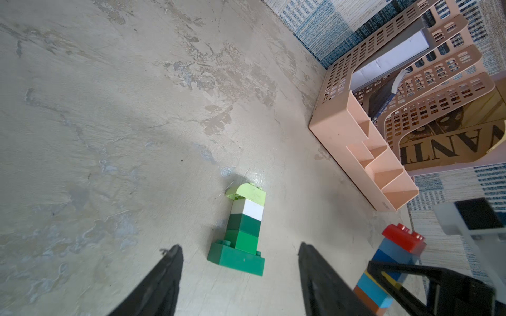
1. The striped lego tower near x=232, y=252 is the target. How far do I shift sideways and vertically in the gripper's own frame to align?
Left: 0.5 in, then down: 3.7 in
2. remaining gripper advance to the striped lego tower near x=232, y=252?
2.6 in
